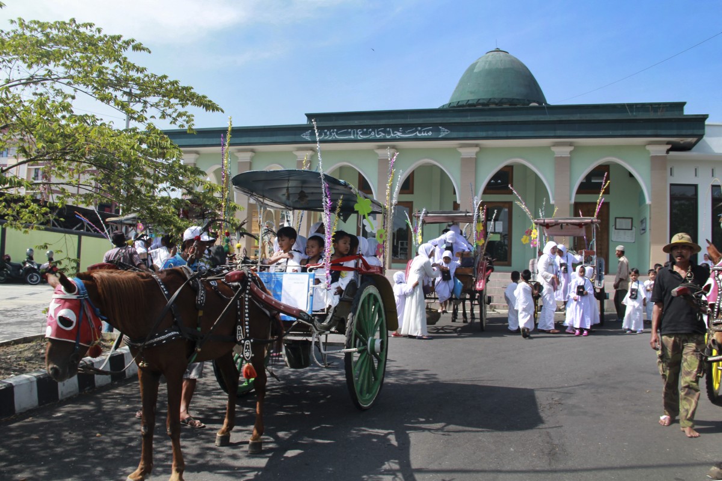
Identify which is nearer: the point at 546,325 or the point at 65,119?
the point at 65,119

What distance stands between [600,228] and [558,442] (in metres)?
18.8

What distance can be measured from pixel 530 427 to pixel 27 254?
2101cm

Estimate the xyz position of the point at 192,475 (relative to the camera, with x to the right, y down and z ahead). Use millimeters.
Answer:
(-1158, 1612, 3881)

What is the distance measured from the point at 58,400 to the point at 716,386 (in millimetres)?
6757

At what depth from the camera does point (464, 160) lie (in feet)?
66.8

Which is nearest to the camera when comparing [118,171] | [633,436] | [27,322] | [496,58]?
[633,436]

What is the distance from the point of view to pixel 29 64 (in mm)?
6090

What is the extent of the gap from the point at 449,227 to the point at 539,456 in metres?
9.92

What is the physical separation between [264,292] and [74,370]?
74.3 inches

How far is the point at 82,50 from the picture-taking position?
20.4 feet

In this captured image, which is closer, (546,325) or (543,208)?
(546,325)

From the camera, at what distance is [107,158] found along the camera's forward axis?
5652 mm

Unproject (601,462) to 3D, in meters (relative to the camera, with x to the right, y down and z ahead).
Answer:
(1.80, 1.66, 4.23)

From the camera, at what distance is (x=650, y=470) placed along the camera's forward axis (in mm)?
4074

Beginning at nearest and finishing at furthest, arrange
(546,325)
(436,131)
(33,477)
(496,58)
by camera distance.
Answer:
(33,477)
(546,325)
(436,131)
(496,58)

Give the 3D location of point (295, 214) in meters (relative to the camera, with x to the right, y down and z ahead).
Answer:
(-0.95, -0.38, 8.20)

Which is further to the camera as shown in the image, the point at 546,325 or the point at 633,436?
the point at 546,325

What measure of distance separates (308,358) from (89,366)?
96.2 inches

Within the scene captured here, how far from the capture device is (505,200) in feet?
74.7

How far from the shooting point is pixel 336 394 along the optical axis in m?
6.22

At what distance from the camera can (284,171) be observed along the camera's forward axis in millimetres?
5609

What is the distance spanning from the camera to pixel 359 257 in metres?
5.81
